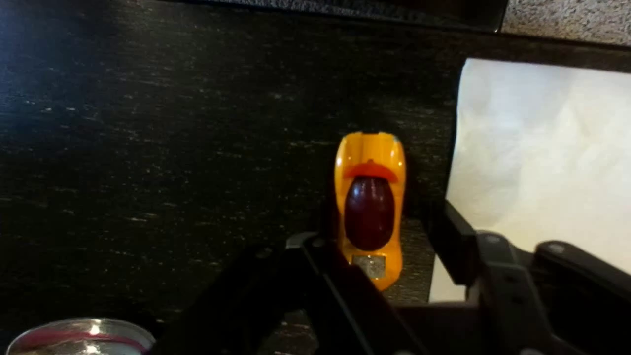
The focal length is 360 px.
- distance camera the spot at pixel x=379, y=160
A: 45.2 centimetres
B: 15.0 centimetres
C: 21.6 centimetres
D: 31.3 centimetres
- B
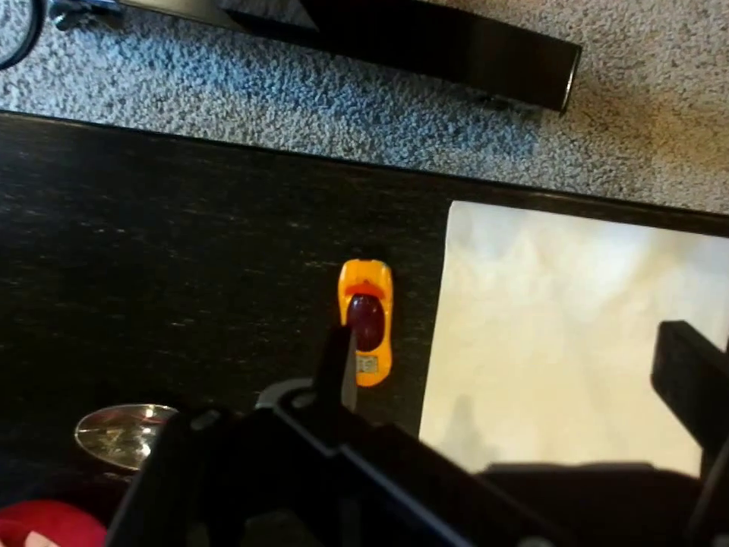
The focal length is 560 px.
- distance camera the spot at pixel x=593, y=219
A: 62.8 centimetres
B: 30.2 centimetres
- B
